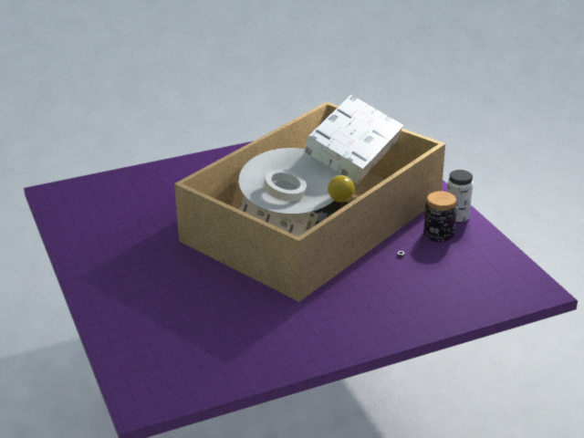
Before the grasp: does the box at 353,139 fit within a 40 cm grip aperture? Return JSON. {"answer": true}
